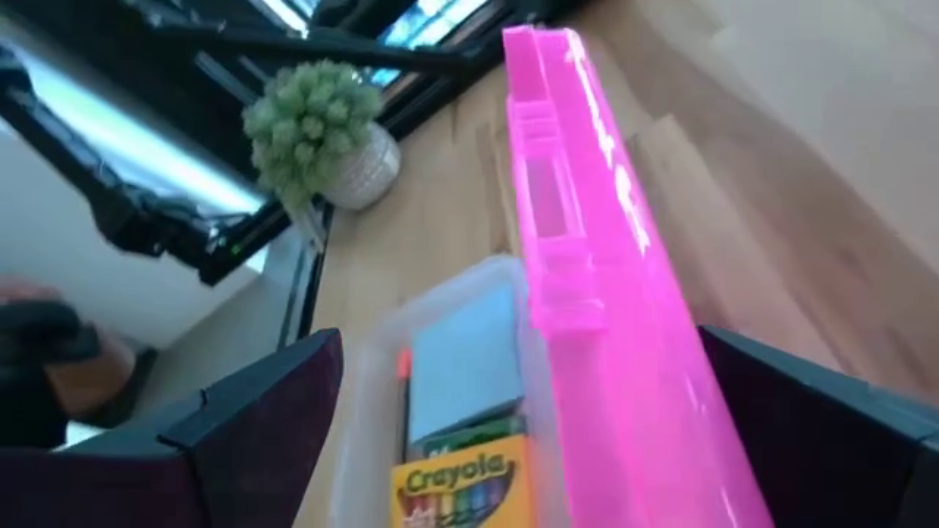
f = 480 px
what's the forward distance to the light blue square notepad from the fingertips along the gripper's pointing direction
12.6 centimetres
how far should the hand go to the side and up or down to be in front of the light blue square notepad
1.8 centimetres to the left, 8.5 centimetres down
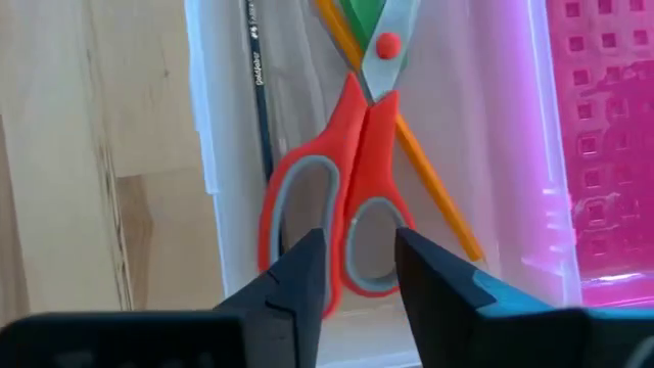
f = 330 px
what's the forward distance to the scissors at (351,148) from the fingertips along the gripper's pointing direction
2.9 centimetres
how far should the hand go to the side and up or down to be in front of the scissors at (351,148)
0.3 centimetres to the left, 2.4 centimetres up
